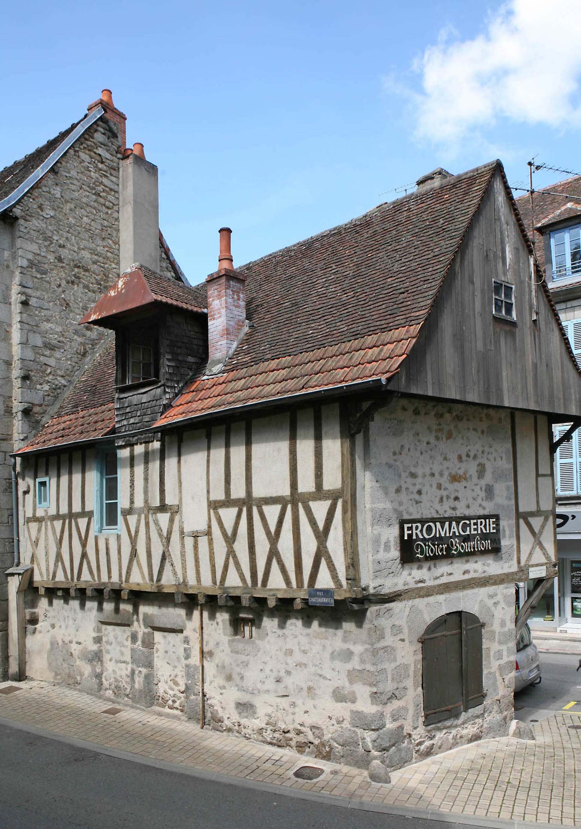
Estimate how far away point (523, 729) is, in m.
9.258
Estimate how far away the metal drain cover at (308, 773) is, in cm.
769.1
